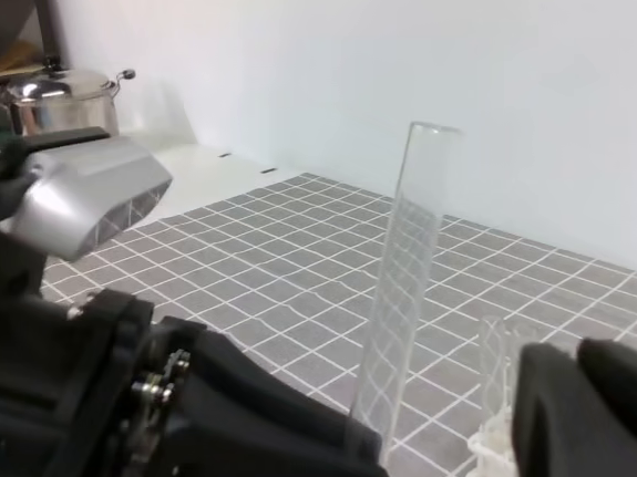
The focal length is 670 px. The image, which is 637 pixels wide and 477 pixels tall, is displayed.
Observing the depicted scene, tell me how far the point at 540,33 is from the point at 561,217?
21.6 centimetres

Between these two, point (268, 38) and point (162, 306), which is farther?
point (268, 38)

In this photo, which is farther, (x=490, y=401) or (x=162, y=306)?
(x=162, y=306)

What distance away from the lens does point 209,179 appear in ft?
3.751

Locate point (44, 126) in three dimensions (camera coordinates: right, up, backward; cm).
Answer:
(-51.2, 20.9, -126.9)

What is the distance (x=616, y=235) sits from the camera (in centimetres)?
77.5

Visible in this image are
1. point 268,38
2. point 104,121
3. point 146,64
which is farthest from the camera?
point 146,64

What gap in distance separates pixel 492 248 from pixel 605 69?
0.237 meters

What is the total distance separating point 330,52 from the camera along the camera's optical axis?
1.030 meters

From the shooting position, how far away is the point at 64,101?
125.5 cm

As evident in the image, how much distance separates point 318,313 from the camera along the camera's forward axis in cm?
69.6

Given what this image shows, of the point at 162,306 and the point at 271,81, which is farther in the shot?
the point at 271,81

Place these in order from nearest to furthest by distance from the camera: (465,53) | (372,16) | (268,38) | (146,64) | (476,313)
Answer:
(476,313) → (465,53) → (372,16) → (268,38) → (146,64)

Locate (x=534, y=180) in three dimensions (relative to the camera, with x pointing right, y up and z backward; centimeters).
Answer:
(26.5, 7.1, -83.4)

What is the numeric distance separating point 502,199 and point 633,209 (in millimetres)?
166

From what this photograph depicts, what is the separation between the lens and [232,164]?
122.6cm

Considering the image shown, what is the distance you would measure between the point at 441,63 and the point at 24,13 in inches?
51.67

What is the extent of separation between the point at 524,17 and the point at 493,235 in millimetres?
265

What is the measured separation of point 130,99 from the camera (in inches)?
61.11

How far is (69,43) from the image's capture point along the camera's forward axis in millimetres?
1705

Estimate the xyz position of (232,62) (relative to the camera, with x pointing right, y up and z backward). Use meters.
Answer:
(-0.156, 0.317, -1.223)

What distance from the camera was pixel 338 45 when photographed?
1013mm

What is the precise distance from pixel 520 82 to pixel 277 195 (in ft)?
1.329
